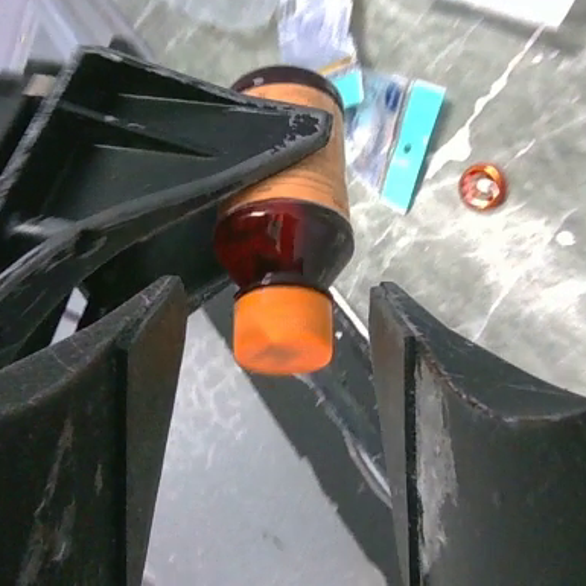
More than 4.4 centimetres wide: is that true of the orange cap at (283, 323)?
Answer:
no
